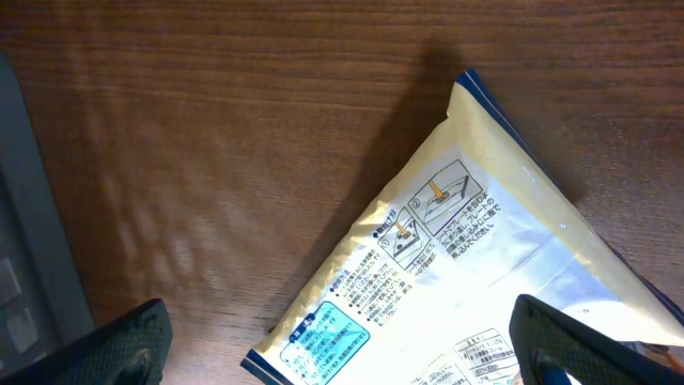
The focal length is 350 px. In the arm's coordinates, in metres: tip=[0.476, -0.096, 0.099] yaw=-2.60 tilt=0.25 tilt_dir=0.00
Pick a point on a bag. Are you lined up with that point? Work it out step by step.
Bag: pixel (471, 236)
Spot straight below the gripper: (377, 208)
Offset right in the picture ~ 0.041 m
Offset up in the picture ~ 0.002 m
Picture right, in the arm's axes = (cos(yaw), sin(yaw)) = (cos(-2.60), sin(-2.60)) = (-0.857, -0.516)
Picture up, in the arm's axes = (-sin(yaw), cos(yaw)) = (0.516, -0.857)
Move = offset right * picture right + offset up * picture up = 0.041 * (-0.857, -0.516) + 0.002 * (0.516, -0.857) = (-0.034, -0.023) m
Target = tip + move = (0.476, -0.096) + (-0.034, -0.023) = (0.442, -0.119) m
Length of the move = sqrt((-0.034)**2 + (-0.023)**2) = 0.041 m
Lined up (within 0.02 m)? 0.041 >= 0.02, so no
